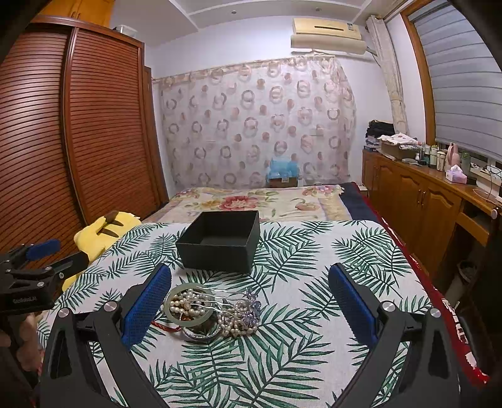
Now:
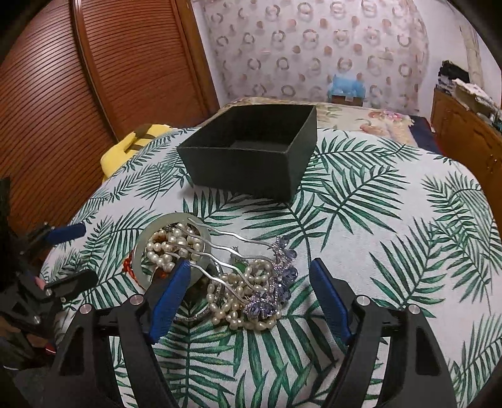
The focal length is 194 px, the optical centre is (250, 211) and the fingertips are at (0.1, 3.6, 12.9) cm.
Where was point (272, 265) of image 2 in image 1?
[247, 302]
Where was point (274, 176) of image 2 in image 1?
[238, 259]
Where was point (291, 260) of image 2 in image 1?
[256, 299]
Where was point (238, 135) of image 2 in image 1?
[207, 232]
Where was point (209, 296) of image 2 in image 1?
[220, 321]
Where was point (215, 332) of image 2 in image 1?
[225, 341]
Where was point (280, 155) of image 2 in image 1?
[242, 248]
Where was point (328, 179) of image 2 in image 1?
[269, 256]
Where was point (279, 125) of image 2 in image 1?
[233, 226]
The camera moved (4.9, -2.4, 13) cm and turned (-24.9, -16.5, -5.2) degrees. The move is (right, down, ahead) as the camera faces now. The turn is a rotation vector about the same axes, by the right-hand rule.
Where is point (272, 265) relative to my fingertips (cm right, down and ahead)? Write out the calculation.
Match in image 1: (247, 302)
Lens distortion: too large to triangulate
Depth ≈ 12.8 cm
Right of the camera = (x - centre x) · depth / focal length = (272 - 250) · 12.8 / 194 = 1.5 cm
Down from the camera = (y - centre y) · depth / focal length = (265 - 211) · 12.8 / 194 = 3.6 cm
Offset = (right, down, depth) - fingertips = (1.5, 3.6, 12.8) - (0.1, 3.6, 12.9) = (1.4, 0.0, -0.1) cm
Between the fingers? yes
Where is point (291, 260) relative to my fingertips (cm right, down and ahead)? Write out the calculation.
Match in image 1: (256, 299)
Lens distortion: too large to triangulate
Depth ≈ 13.1 cm
Right of the camera ≈ 2.9 cm
Down from the camera ≈ 3.4 cm
Offset = (right, down, depth) - fingertips = (2.9, 3.4, 13.1) - (0.1, 3.6, 12.9) = (2.8, -0.2, 0.2) cm
Between the fingers? maybe
